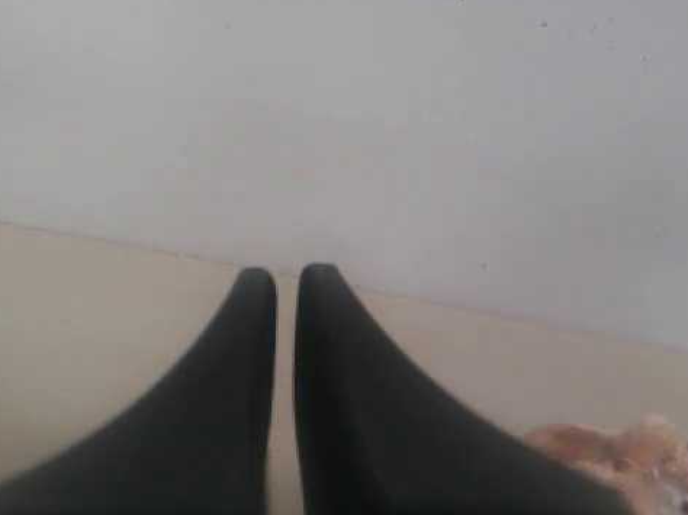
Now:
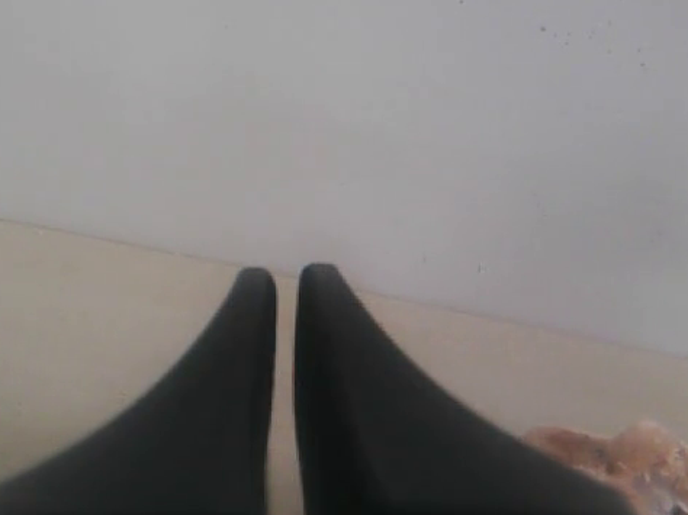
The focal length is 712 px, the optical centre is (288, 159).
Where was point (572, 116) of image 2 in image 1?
[575, 112]
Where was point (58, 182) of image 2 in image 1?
[61, 185]
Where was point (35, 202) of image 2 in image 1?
[38, 205]
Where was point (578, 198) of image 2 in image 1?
[582, 194]
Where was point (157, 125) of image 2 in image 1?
[159, 127]
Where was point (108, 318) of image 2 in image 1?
[112, 321]
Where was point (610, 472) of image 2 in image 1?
[617, 468]
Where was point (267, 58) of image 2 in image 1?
[268, 59]
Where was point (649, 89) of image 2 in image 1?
[652, 84]
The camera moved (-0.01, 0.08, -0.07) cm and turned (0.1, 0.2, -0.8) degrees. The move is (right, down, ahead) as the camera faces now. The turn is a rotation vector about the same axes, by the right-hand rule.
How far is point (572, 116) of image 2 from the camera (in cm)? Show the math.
Match in image 1: (575, 112)
Lens distortion: small
Without the rotation = (575, 112) rotated by (-0.1, -0.2, 0.8) degrees = (573, 117)
Disparity in x = 573 - 572 = 1 px, too small to triangulate
Depth ~ 62.9 cm
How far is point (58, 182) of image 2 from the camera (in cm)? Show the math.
Match in image 1: (61, 185)
Lens distortion: small
Without the rotation = (61, 185) rotated by (-0.1, -0.2, 0.8) degrees = (58, 183)
Disparity in y = 183 - 182 = 1 px, too small to triangulate
Depth ~ 71.2 cm
